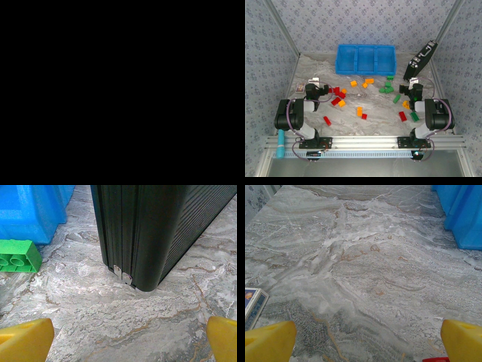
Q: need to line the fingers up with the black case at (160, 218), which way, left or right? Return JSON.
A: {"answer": "right"}
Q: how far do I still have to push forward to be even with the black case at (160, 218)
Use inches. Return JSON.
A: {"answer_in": 0.6}
